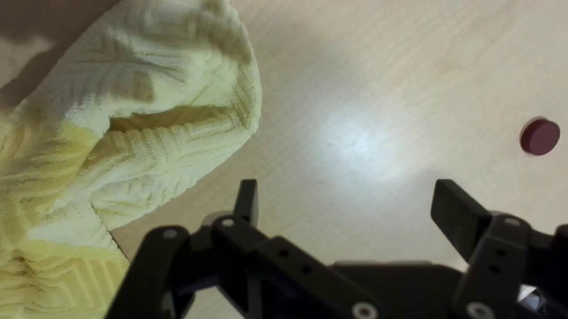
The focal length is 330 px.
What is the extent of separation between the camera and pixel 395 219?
14.51 inches

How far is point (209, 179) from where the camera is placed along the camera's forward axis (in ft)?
1.014

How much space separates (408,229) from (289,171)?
16.4cm

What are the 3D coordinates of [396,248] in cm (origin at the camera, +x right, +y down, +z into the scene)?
(13.0, 10.3, 38.3)

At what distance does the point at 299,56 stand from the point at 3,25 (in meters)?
0.221

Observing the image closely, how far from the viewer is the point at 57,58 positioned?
0.812 ft

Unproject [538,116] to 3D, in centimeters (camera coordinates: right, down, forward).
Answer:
(27.7, -4.9, 35.7)

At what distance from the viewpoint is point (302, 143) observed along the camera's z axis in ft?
1.033

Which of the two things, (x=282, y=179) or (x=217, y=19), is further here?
(x=282, y=179)

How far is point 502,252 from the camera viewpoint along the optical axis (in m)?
0.089

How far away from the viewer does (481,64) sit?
1.059 feet

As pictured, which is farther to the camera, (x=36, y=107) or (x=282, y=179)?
(x=282, y=179)

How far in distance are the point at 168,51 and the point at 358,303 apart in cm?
20.9

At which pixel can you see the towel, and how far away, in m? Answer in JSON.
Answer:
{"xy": [147, 155], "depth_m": 0.235}

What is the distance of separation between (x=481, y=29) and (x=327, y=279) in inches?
12.97

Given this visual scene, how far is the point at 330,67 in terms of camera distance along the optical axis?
0.965 ft

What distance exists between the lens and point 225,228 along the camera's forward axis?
0.108 metres

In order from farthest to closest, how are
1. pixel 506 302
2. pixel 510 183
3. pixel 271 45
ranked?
pixel 510 183 > pixel 271 45 > pixel 506 302
